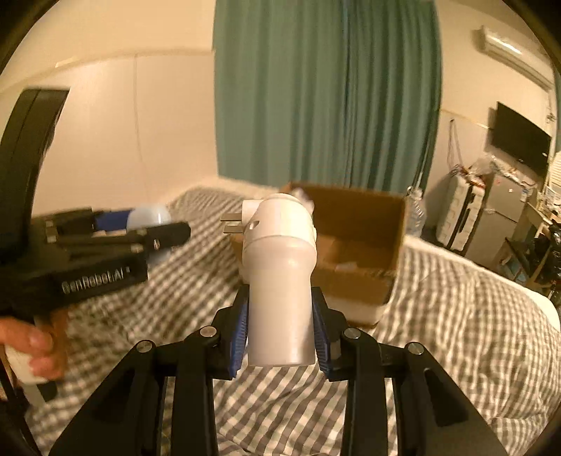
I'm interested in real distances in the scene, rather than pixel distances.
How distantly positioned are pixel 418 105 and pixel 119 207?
7.459 feet

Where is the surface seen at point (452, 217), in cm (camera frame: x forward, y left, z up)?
(128.8, -134.3, 14.1)

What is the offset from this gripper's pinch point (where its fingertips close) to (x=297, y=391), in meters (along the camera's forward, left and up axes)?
(0.062, -0.018, -0.134)

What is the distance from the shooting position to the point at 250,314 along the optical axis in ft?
0.300

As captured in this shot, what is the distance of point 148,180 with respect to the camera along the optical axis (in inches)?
23.50

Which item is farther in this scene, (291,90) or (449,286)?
(291,90)

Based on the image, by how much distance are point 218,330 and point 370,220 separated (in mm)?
324

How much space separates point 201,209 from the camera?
1.608 feet

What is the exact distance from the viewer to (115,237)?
0.081 m

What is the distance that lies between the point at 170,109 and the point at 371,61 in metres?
1.976

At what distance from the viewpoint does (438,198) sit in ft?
5.386

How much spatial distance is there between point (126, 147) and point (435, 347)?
818 mm

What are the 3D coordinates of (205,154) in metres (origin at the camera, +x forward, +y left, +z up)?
(0.770, 0.289, 0.314)

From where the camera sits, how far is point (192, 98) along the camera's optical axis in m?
0.610

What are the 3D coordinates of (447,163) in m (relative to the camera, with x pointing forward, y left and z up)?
(1.451, -1.530, 0.657)

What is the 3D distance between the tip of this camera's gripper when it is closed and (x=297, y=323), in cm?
4.5

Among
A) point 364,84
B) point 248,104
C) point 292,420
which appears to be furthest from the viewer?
point 364,84

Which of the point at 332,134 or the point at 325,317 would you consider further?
the point at 332,134

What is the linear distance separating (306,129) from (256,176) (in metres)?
0.564

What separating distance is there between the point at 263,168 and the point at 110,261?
1164mm

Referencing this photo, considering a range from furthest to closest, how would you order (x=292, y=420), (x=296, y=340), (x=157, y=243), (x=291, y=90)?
1. (x=291, y=90)
2. (x=292, y=420)
3. (x=157, y=243)
4. (x=296, y=340)

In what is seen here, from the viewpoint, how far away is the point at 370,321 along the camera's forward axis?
0.686 ft

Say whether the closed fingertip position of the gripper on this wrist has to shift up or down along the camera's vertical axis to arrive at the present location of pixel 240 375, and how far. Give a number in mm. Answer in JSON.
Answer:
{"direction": "down", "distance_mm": 124}

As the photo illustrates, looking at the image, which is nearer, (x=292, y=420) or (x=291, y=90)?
(x=292, y=420)

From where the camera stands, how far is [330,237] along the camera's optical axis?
0.394 meters

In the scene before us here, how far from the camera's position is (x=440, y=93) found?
3.920 feet

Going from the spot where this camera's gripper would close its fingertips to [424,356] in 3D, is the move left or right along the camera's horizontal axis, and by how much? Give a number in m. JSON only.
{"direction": "right", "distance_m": 0.049}
